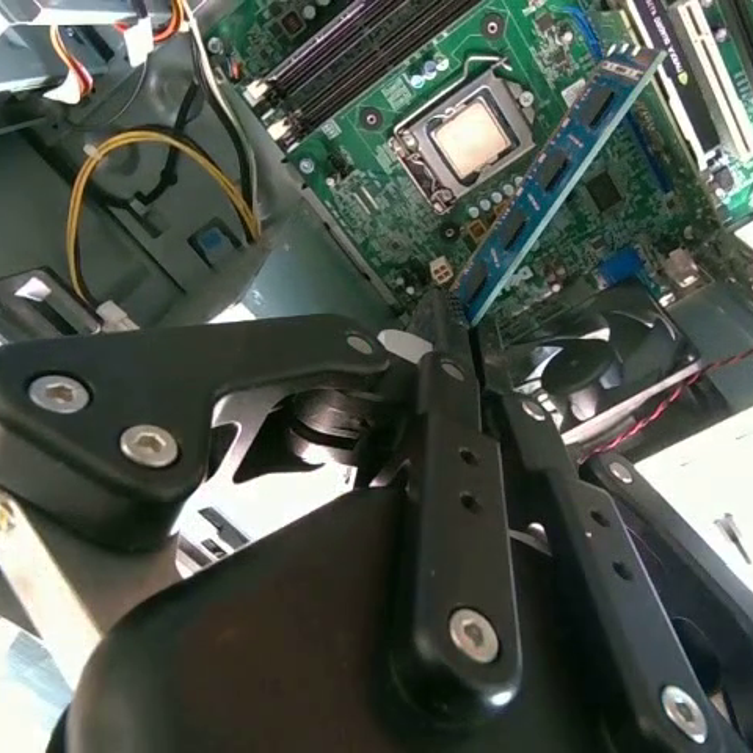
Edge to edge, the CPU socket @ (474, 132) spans 0.066 m.
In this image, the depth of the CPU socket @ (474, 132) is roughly 0.325 m.
